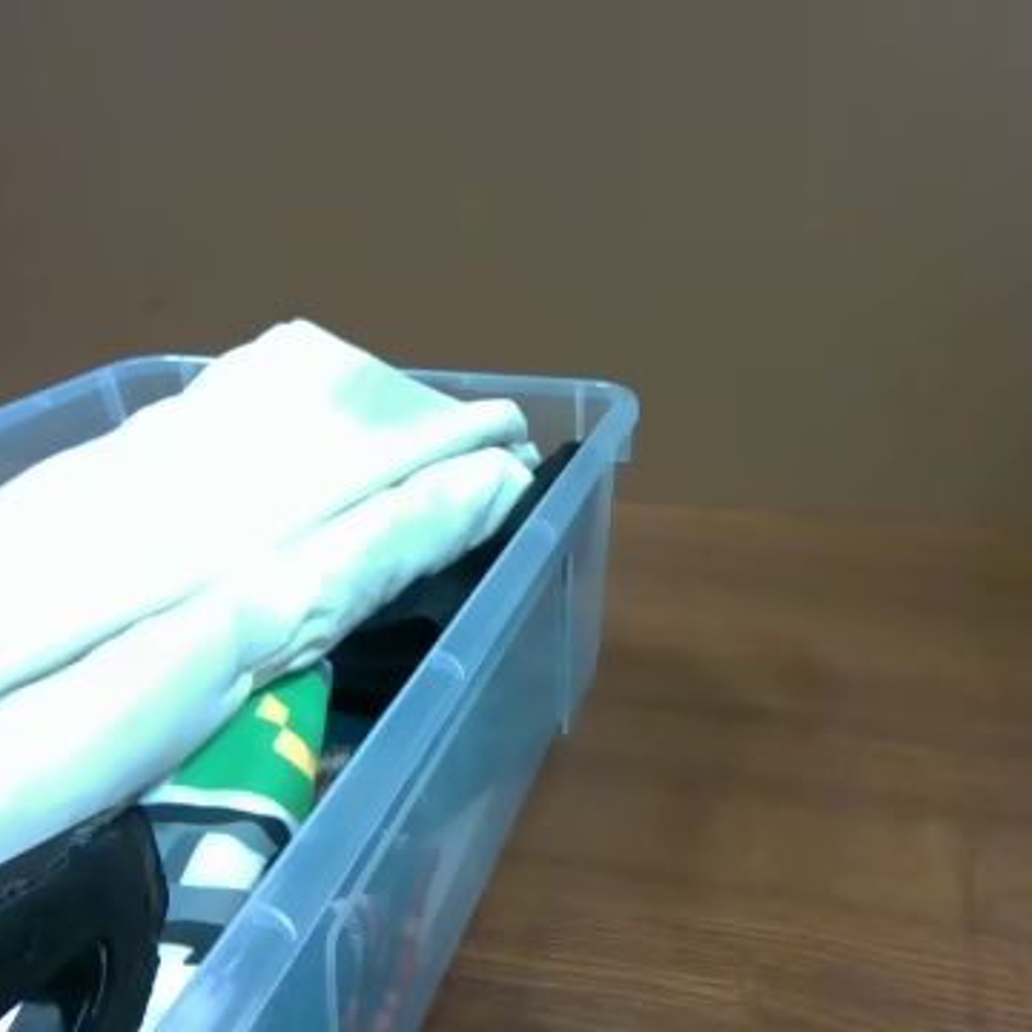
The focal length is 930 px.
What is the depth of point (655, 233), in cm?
56.2
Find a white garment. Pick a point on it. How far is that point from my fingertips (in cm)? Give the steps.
Where the fingertips would meet: pixel (631, 854), depth ≈ 9.5 cm
White garment: pixel (98, 729), depth ≈ 23.9 cm
Ahead = object depth - fingertip depth = 23.9 - 9.5 = 14.4 cm
Right of the fingertips ≈ -13.8 cm
Down from the fingertips ≈ 2.1 cm
Straight-line distance = √(ahead² + right² + down²) = √(14.4² + (-13.8)² + 2.1²) = 20.1 cm
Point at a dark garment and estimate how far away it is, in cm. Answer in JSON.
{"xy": [376, 657], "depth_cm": 31.7}
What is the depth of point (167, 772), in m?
0.259
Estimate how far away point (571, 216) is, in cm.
56.6
